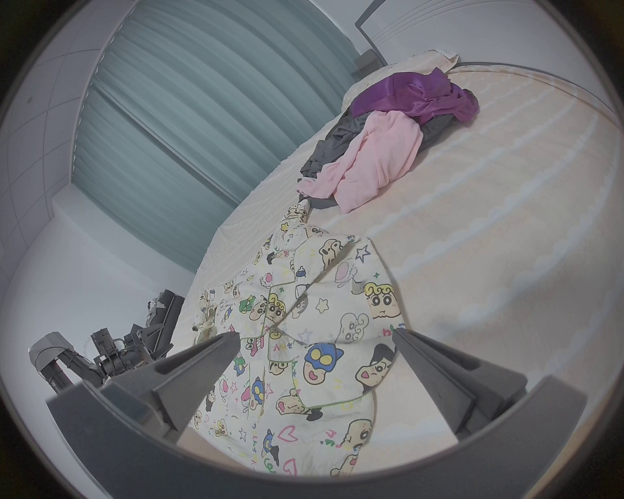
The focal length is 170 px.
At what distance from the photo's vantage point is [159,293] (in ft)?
6.110

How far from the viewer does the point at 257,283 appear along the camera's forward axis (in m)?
0.374

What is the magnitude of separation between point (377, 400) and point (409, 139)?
0.351 metres

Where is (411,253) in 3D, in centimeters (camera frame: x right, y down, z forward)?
(11.9, 0.4, 18.0)

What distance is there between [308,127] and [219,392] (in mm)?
1653

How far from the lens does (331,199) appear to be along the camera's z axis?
0.340m

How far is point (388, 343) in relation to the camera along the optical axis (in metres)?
0.136

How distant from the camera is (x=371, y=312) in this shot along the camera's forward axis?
0.168 metres

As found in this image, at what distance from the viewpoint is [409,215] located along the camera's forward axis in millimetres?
207

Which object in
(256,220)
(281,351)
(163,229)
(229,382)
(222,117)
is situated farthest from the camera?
(163,229)

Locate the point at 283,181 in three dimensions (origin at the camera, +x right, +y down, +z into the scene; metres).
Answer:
(-0.132, -0.325, 0.761)

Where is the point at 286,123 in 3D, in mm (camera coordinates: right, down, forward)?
(-206, -1051, 1191)

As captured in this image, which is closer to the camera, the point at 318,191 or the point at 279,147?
the point at 318,191

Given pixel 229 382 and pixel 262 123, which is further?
pixel 262 123

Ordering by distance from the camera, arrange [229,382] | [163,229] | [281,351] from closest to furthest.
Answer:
[281,351] < [229,382] < [163,229]

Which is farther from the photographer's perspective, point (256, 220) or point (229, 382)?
point (256, 220)

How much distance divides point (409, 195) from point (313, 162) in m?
0.290

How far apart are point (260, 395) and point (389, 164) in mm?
406

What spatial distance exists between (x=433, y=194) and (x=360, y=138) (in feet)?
0.495

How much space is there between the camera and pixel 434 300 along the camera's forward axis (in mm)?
136

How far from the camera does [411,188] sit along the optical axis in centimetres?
22.8

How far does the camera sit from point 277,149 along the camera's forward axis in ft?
4.375

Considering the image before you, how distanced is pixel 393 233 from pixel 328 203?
0.574ft
